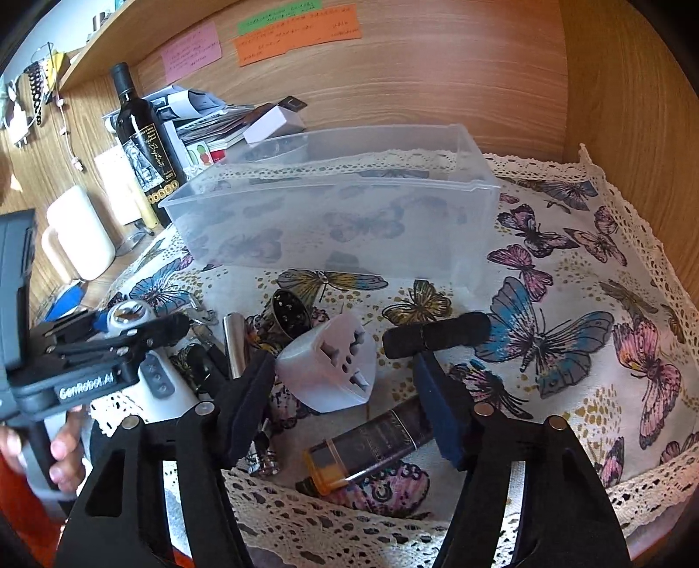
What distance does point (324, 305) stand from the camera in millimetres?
174

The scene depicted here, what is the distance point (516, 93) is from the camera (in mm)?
254

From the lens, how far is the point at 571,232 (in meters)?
0.184

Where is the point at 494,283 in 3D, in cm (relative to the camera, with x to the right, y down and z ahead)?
(10.3, -0.4, 16.3)

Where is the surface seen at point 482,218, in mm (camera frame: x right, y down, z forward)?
(75, -38, 127)

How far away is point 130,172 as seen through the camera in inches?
12.66

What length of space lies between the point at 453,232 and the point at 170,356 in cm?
20.6

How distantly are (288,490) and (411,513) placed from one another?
54mm

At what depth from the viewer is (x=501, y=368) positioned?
12.1cm

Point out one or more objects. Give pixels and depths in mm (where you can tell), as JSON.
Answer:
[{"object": "black cylinder", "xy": [437, 334], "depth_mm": 130}, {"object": "round metal grinder", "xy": [291, 312], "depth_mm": 160}, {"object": "white travel adapter", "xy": [328, 367], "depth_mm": 101}, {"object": "metal tube", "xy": [234, 345], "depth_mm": 146}, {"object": "clear plastic bin", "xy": [332, 218]}]

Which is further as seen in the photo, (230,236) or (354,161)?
(354,161)

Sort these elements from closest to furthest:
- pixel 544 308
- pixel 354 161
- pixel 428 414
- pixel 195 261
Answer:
1. pixel 428 414
2. pixel 544 308
3. pixel 195 261
4. pixel 354 161

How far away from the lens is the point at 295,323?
0.518 feet

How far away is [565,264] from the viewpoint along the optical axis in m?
0.160

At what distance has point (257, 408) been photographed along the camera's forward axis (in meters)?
0.089

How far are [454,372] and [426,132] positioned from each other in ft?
0.761

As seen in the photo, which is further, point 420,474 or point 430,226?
point 430,226

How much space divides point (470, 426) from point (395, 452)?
0.043 meters
